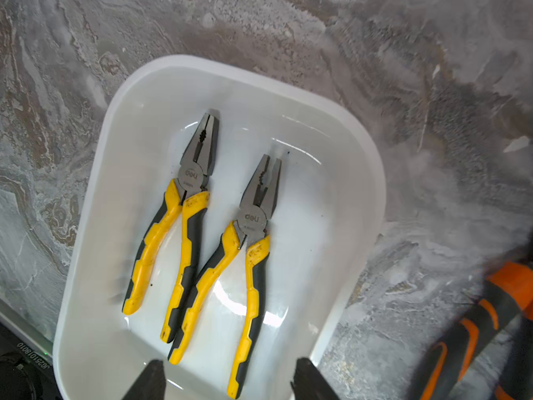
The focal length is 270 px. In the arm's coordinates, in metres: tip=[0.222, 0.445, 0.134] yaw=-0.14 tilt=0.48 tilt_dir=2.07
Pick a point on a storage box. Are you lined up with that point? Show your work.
Storage box: at (377, 181)
Where the gripper would land: (279, 280)
Gap right in the picture ≈ 0.053 m
Gap up in the picture ≈ 0.067 m
Picture right, in the arm's axes = (cos(yaw), sin(yaw)) = (cos(-0.14), sin(-0.14)) = (0.990, -0.140)
Picture up, in the arm's axes = (-sin(yaw), cos(yaw)) = (0.140, 0.990)
Move = gap right × picture right + gap up × picture up = 0.053 × (0.990, -0.140) + 0.067 × (0.140, 0.990) = (0.062, 0.059) m
Goal = tip + move = (0.222, 0.445) + (0.062, 0.059) = (0.284, 0.504) m
Length of the move = √(0.062² + 0.059²) = 0.086 m
Lined up (within 0.02 m)? 0.086 ≥ 0.02, so no
